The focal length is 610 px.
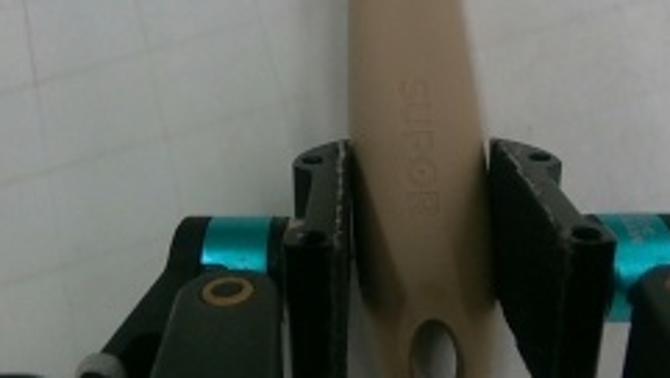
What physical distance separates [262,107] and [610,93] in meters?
0.067

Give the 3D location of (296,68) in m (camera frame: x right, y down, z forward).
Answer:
(-0.008, -0.024, 0.120)

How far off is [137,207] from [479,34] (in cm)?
7.5

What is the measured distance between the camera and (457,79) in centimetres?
9.5

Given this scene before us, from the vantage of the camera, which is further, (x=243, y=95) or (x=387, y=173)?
(x=243, y=95)

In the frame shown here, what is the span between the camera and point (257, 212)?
0.113 meters

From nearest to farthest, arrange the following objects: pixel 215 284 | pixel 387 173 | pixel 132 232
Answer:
pixel 215 284
pixel 387 173
pixel 132 232

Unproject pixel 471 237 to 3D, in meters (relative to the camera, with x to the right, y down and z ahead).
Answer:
(0.020, 0.007, 0.088)

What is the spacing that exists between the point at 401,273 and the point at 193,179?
0.049m

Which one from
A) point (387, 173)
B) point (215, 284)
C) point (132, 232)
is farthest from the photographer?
point (132, 232)

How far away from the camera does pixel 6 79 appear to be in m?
0.125

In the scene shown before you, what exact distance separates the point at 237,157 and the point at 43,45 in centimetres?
4.9

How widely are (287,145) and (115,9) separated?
49 mm

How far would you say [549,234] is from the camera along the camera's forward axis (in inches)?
2.83

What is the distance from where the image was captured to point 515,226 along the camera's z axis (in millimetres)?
82

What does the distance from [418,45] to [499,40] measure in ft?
0.100

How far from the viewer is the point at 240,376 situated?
0.184 ft

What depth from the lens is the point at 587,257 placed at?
2.68 inches

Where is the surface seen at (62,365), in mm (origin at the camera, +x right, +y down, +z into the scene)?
(-48, 31, 108)

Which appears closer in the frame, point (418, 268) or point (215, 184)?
point (418, 268)

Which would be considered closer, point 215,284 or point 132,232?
point 215,284

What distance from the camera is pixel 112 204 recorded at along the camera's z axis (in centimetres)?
11.6

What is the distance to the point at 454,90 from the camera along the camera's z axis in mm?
94
